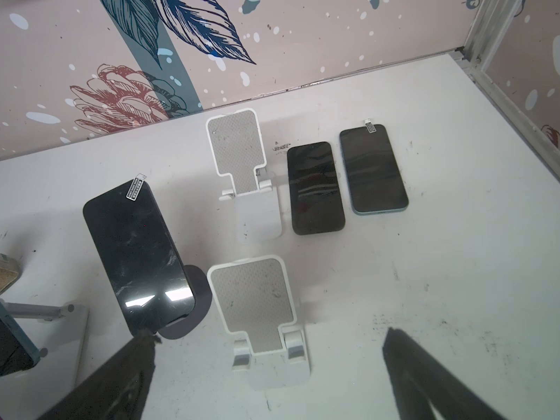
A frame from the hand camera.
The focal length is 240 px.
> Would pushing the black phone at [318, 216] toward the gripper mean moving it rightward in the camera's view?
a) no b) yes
a) no
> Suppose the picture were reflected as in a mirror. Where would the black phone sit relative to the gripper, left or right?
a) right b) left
b) left
